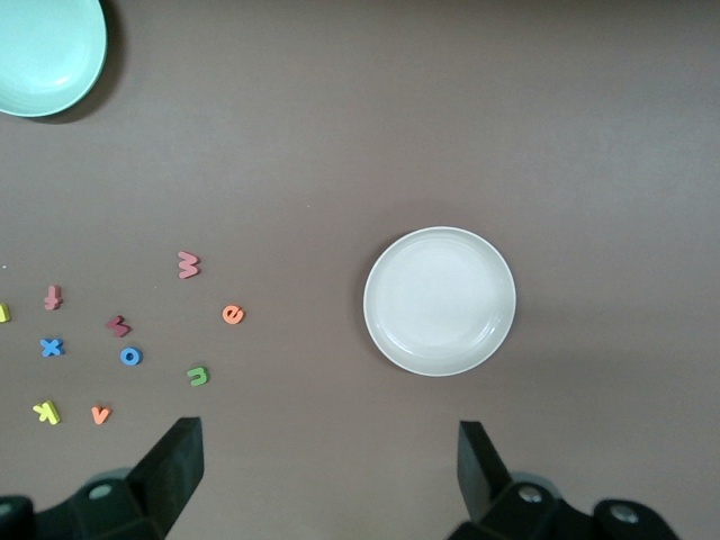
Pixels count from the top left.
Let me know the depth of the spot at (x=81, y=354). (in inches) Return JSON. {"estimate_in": 23.5}
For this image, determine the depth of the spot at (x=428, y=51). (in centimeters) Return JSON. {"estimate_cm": 54.2}
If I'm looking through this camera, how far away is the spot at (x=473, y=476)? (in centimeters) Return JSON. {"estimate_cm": 12.9}
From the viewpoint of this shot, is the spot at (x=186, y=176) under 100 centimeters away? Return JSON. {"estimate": true}
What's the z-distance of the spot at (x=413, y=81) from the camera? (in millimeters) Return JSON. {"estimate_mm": 547}
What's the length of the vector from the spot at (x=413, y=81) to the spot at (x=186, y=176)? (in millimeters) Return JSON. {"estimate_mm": 316}
